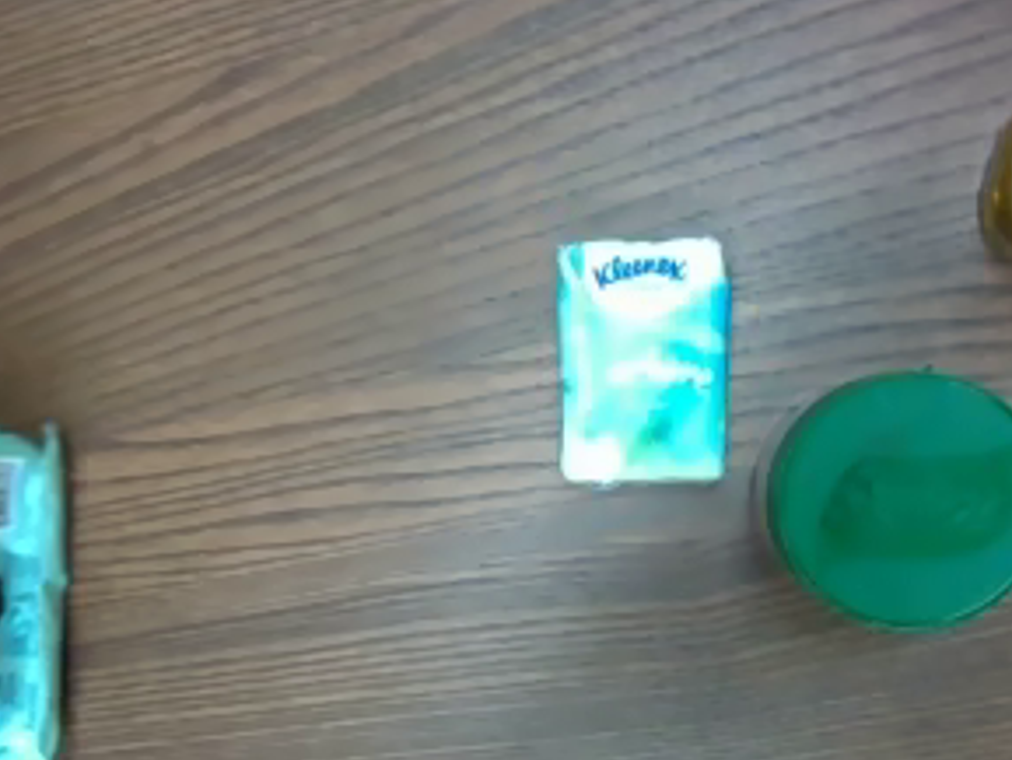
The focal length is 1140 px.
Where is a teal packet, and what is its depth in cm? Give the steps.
Pixel: (646, 309)
Endpoints: (646, 243), (646, 481)
Size in the image = 481 - 243 = 238 px
Actual size ≈ 7.3 cm
Depth = focal length * actual size / size in the image = 1140 * 7.3 / 238 = 35.0 cm
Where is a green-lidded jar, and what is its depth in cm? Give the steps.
Pixel: (901, 471)
Endpoints: (816, 405), (1004, 593)
Size in the image = sqrt((1004 - 816)^2 + (593 - 405)^2) = 266 px
Actual size ≈ 6.5 cm
Depth = focal length * actual size / size in the image = 1140 * 6.5 / 266 = 27.9 cm
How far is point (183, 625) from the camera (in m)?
0.419
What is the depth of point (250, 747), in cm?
41.7
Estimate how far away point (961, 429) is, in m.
0.279
